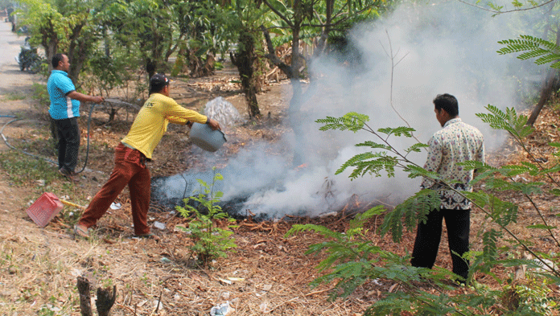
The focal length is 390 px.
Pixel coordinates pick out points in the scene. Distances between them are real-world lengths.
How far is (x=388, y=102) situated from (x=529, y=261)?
6833 mm

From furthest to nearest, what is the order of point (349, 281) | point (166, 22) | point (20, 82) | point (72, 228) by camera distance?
point (20, 82)
point (166, 22)
point (72, 228)
point (349, 281)

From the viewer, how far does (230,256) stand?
13.1ft

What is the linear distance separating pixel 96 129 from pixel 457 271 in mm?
6902

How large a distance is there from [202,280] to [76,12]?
5242mm

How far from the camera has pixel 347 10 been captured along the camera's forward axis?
769cm

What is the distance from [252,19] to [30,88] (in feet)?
24.1

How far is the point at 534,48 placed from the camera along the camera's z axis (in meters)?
1.52

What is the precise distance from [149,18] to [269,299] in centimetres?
652

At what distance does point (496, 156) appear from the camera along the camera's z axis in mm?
6277

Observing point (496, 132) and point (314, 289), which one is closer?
point (314, 289)

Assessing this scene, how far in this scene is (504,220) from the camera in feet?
4.91

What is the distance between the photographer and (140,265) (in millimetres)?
3486

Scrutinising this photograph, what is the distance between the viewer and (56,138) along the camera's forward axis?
6195 millimetres

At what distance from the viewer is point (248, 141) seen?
7957 mm

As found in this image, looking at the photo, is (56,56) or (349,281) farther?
(56,56)

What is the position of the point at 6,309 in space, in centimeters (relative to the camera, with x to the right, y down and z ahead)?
(-181, 100, 259)

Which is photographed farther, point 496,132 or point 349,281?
point 496,132

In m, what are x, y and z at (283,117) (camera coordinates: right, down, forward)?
(0.09, -0.98, 9.49)

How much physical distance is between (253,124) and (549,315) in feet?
22.6

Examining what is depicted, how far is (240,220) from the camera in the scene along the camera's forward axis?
4.86 metres

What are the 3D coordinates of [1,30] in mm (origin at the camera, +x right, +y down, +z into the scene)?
(-20655, -9418, 28922)

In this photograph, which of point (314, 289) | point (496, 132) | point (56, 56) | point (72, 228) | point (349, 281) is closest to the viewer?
point (349, 281)
